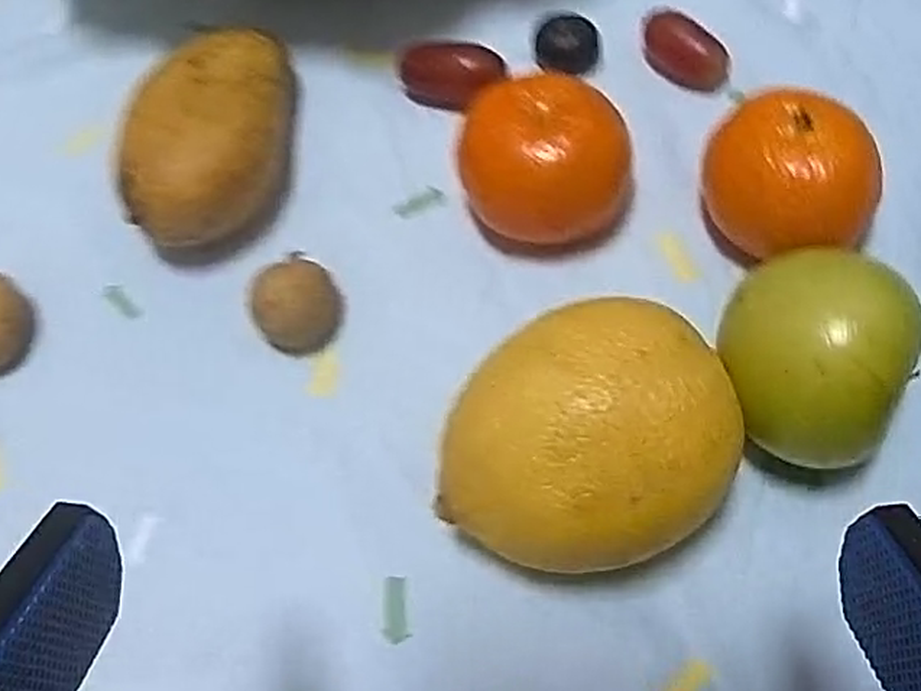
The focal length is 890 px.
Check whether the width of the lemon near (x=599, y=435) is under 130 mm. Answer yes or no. yes
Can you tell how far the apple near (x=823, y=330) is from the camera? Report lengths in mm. 171 mm
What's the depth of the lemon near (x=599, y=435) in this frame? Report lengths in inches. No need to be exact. 6 in
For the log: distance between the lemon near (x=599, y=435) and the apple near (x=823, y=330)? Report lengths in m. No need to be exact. 0.05 m
